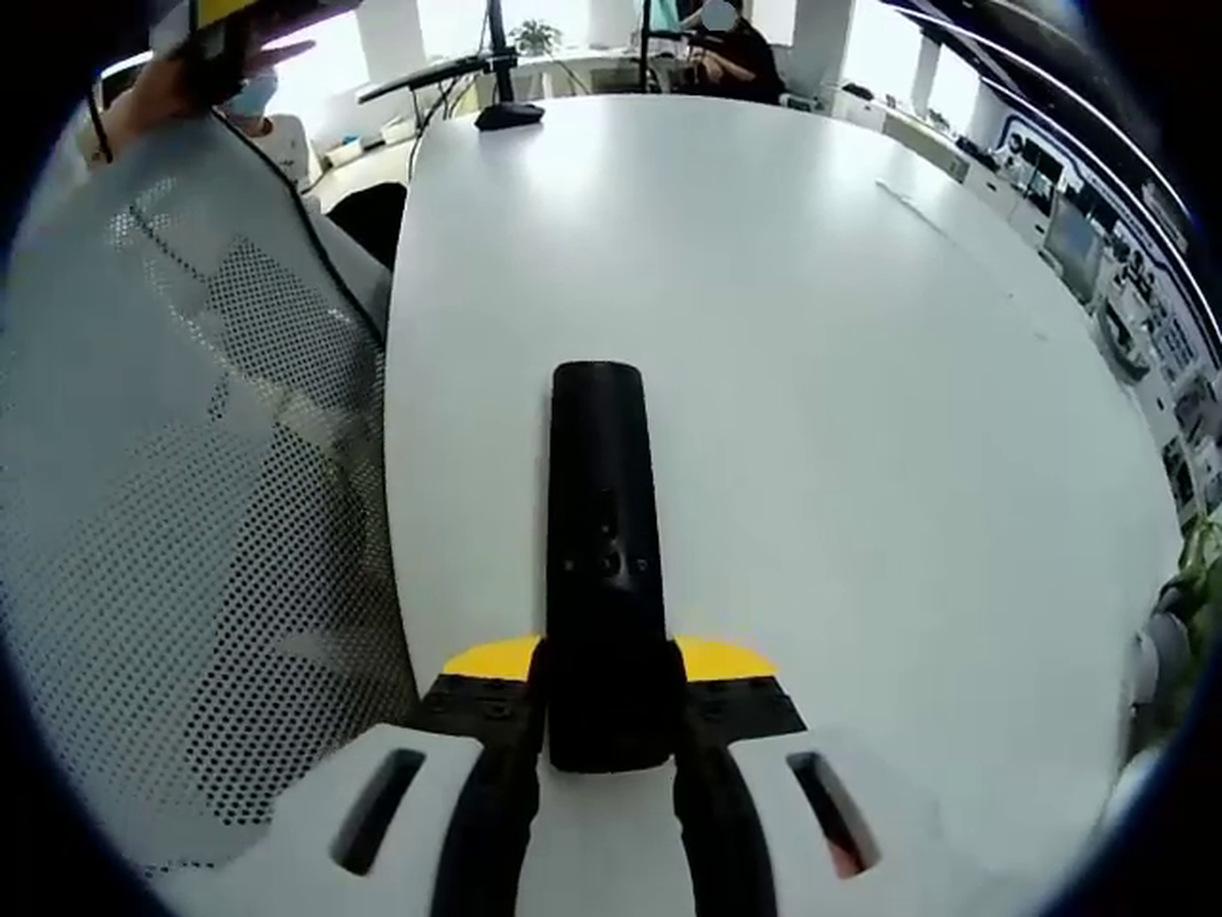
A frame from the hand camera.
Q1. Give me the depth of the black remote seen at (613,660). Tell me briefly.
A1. The black remote seen at (613,660) has a depth from the camera of 4.3 inches.

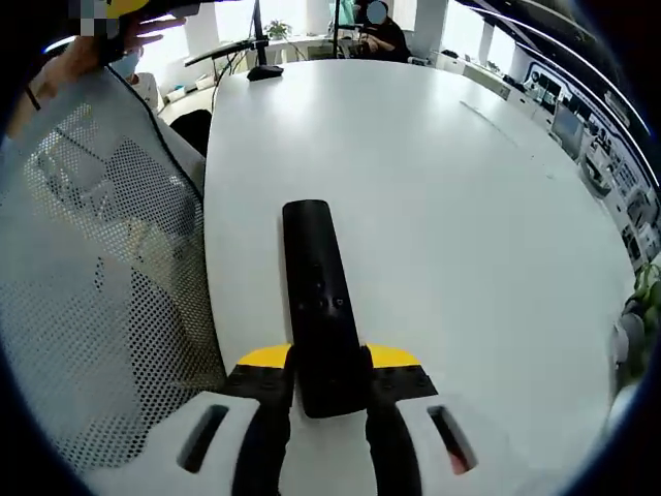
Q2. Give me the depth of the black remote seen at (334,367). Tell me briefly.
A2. The black remote seen at (334,367) has a depth from the camera of 4.3 inches.

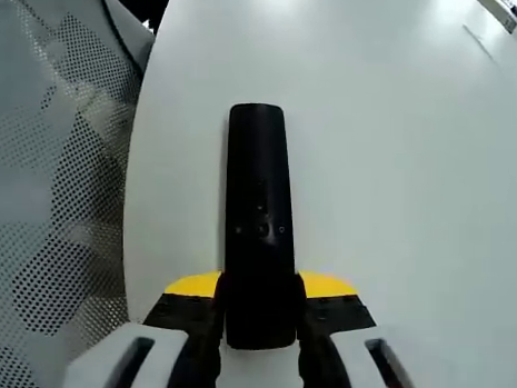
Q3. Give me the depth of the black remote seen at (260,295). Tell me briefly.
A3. The black remote seen at (260,295) has a depth from the camera of 4.2 inches.

